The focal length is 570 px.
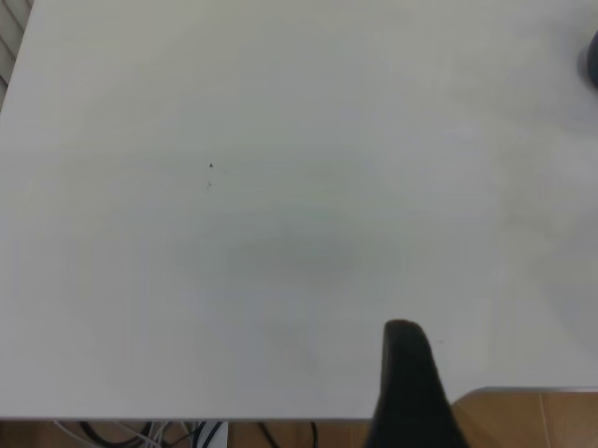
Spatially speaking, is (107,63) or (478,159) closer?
(478,159)

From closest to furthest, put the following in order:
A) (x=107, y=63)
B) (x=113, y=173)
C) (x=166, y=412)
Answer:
(x=166, y=412) → (x=113, y=173) → (x=107, y=63)

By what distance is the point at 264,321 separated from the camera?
0.496 m

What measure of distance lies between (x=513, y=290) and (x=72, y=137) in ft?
1.466

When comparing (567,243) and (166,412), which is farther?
(567,243)

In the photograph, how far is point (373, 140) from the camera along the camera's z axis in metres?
0.572

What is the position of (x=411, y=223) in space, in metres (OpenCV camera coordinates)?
(0.099, -0.007, 0.533)

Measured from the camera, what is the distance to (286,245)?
0.526 meters

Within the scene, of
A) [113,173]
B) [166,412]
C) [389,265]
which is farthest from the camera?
[113,173]

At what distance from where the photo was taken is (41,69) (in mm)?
615

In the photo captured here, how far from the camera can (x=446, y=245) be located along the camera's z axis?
1.717ft

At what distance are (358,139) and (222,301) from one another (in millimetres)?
210

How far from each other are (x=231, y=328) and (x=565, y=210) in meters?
0.325

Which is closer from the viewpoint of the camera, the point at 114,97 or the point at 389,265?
the point at 389,265

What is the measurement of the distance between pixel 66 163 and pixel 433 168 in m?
0.358

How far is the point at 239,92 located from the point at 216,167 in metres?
0.092

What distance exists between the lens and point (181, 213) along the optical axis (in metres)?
0.541

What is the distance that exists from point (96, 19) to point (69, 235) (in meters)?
0.266

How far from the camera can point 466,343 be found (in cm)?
48.6

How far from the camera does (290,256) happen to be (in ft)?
1.710

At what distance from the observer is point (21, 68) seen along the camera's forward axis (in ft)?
2.021

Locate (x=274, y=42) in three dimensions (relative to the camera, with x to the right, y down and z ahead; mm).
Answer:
(-34, -206, 626)

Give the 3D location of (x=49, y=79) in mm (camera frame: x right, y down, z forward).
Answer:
(-269, -160, 609)
